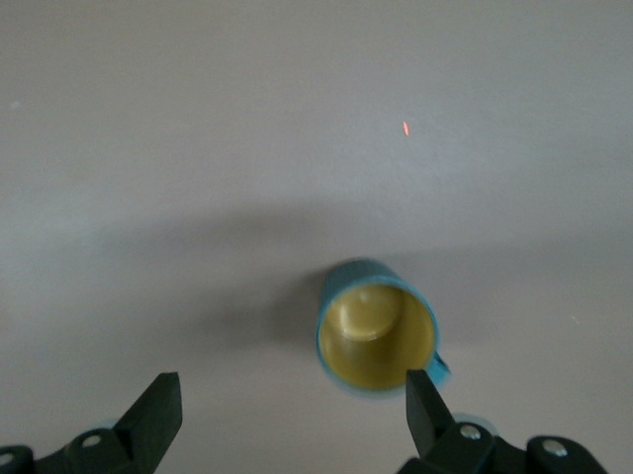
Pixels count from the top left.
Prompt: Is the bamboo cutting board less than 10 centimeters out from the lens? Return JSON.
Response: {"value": null}

Prompt: depth of the cup
(in cm) Return JSON.
Response: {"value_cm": 33.7}

Prompt: What is the depth value of the surface at (334, 232) in cm? Return JSON.
Response: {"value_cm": 33.3}

